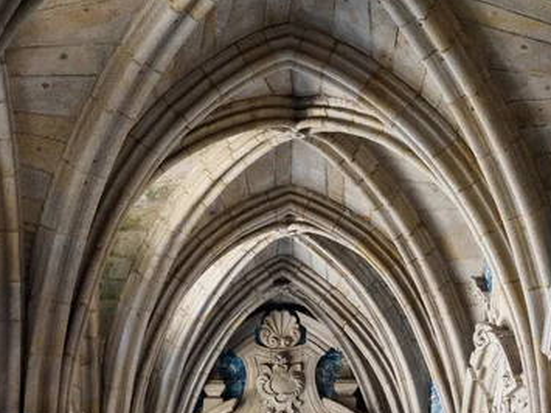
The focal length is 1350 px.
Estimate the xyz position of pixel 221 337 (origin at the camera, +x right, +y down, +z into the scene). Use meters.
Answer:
(-0.63, 1.53, 15.72)

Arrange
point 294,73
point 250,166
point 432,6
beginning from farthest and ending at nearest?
point 250,166 → point 294,73 → point 432,6

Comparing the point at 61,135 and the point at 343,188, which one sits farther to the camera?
the point at 343,188

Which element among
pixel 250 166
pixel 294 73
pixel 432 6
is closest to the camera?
pixel 432 6

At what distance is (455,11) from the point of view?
27.1ft

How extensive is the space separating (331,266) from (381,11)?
18.7 feet

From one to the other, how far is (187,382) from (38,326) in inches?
274

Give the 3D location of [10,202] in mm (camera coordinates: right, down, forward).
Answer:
(-1670, -24, 8490)

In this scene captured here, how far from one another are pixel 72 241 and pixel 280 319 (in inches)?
321

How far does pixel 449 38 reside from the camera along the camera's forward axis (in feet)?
27.1

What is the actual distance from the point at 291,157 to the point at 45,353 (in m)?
4.09

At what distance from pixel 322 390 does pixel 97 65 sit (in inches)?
353

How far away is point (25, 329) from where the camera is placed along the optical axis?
868 cm

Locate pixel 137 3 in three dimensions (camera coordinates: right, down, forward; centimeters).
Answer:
(-84, -124, 824)

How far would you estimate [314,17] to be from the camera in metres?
9.41

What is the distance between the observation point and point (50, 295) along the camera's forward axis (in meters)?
8.73

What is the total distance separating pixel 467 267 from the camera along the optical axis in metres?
11.1

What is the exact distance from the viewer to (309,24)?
374 inches

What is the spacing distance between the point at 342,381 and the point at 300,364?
1.87ft

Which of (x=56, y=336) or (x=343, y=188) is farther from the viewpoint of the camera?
(x=343, y=188)

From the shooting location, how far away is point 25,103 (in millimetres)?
8519

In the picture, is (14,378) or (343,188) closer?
(14,378)

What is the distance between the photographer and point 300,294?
51.6ft
